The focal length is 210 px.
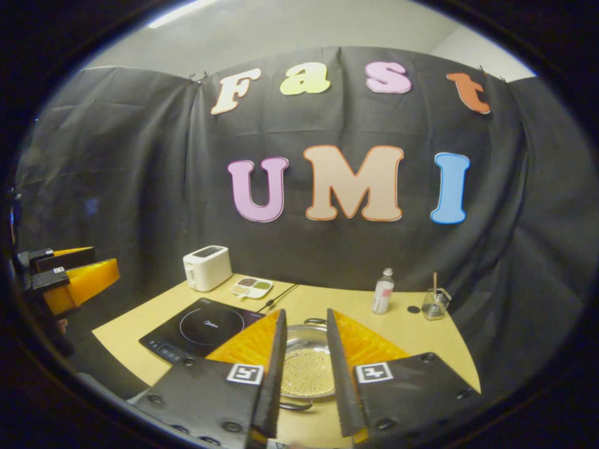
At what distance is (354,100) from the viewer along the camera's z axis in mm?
628

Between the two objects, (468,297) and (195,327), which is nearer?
(195,327)

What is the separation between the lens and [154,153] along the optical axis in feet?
2.553

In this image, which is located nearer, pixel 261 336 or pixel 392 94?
pixel 261 336

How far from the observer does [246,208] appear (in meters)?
0.841

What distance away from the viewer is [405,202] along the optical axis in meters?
0.657

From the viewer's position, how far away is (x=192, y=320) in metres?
0.463

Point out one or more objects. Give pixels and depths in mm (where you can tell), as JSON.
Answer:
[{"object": "pot", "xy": [305, 374]}, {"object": "counter", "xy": [405, 330], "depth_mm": 491}]

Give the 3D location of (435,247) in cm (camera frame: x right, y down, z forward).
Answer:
(53.4, 9.9, 65.4)

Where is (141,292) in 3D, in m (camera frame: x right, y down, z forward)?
(-0.824, 0.386, 0.737)

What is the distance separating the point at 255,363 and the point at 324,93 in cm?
90.7

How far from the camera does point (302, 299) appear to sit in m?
0.744

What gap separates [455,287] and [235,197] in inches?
42.94

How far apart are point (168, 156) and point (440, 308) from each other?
143.8 cm

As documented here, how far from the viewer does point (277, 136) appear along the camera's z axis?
2.451 ft

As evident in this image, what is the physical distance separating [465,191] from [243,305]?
98.6 cm

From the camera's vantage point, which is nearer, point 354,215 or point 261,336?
point 261,336

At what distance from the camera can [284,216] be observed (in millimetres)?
803
